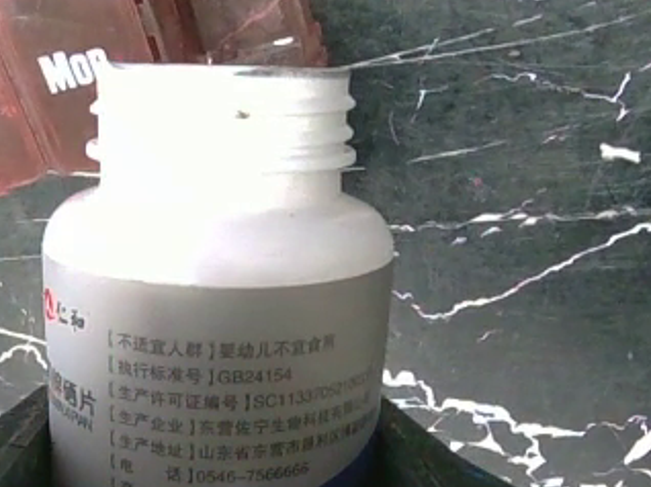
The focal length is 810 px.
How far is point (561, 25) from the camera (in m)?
0.156
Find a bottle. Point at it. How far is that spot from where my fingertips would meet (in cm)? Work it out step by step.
Where the fingertips would meet: pixel (212, 405), depth ≈ 14.9 cm
Bottle: pixel (218, 299), depth ≈ 9.4 cm
Ahead = object depth - fingertip depth = 9.4 - 14.9 = -5.5 cm
Right of the fingertips ≈ 0.1 cm
Down from the fingertips ≈ -1.9 cm
Straight-line distance = sqrt(ahead^2 + right^2 + down^2) = sqrt((-5.5)^2 + 0.1^2 + (-1.9)^2) = 5.8 cm
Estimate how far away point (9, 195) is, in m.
0.193
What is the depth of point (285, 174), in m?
0.098
